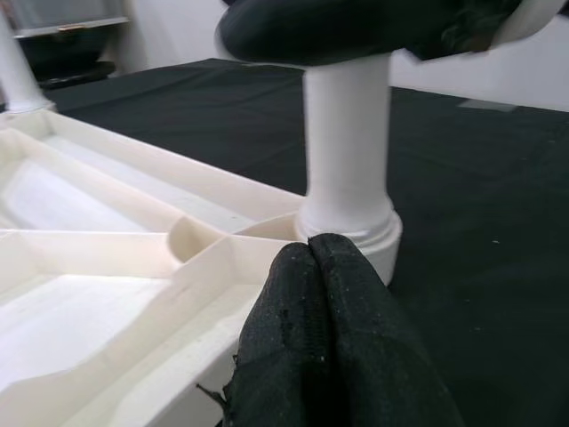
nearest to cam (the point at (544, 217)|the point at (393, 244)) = The point at (393, 244).
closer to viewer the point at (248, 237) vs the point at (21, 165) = The point at (248, 237).
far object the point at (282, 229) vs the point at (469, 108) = The point at (469, 108).
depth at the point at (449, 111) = 48.1 centimetres.
